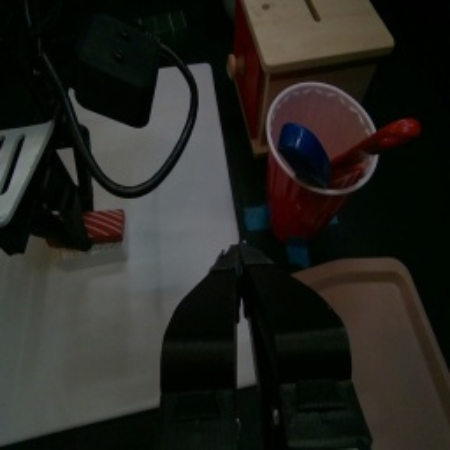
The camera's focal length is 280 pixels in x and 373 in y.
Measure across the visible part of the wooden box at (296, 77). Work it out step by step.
Actual size ≈ 16.4 cm
Opposite edges: (232, 77), (370, 77)
Size in pixels = 370 − 232 = 138 px
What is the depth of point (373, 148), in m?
0.172
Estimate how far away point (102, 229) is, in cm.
27.7
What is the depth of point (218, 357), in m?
0.071
